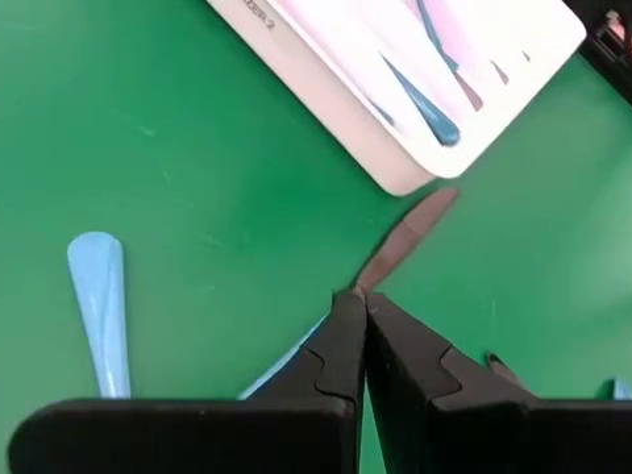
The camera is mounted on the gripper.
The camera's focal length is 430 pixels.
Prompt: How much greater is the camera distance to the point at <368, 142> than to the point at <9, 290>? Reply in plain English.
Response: Around 0.079 meters, I think.

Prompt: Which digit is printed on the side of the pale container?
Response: The digit 2.

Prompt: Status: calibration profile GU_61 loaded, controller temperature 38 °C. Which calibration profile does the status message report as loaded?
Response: The loaded calibration profile is GU_61.

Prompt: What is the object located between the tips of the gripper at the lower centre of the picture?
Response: It is a knife with a blue handle.

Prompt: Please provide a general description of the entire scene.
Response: A dark gripper reaches over a green surface and is positioned at a knife with a blue handle. A pale container holding further blue-handled utensils stands at the top, and another blue handle lies on the left.

